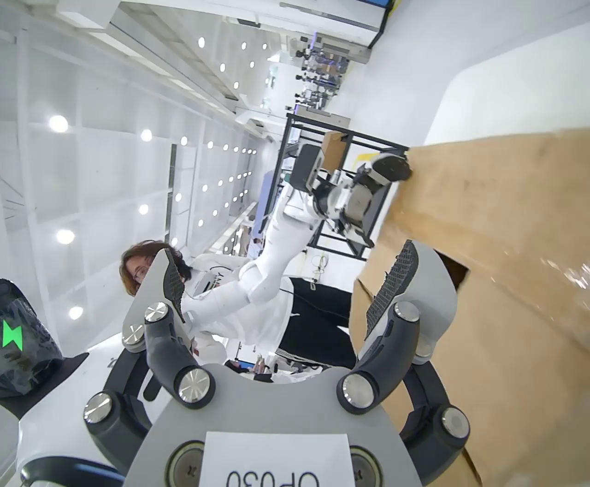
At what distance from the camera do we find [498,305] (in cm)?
15.1

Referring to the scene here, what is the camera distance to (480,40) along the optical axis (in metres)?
1.232

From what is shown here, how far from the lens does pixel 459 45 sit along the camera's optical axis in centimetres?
144.5

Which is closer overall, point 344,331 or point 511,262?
point 511,262

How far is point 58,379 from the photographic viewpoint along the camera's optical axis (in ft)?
1.149

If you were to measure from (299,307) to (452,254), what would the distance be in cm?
72.9

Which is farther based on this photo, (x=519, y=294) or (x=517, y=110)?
(x=517, y=110)

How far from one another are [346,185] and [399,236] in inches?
4.83

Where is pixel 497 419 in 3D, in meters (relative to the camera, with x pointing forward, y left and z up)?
(0.131, -0.145, -0.127)

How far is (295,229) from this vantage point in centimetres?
53.2

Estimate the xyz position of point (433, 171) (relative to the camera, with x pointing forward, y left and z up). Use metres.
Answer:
(0.267, -0.183, 0.078)

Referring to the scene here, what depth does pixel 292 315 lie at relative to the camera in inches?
33.99

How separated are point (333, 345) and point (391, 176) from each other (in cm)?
70.9

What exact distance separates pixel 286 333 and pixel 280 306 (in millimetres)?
109

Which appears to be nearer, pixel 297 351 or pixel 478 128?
pixel 478 128

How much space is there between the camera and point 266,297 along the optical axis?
0.650 meters

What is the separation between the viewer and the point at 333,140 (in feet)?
4.272

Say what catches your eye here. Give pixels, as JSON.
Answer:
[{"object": "black metal frame rack", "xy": [282, 148]}]
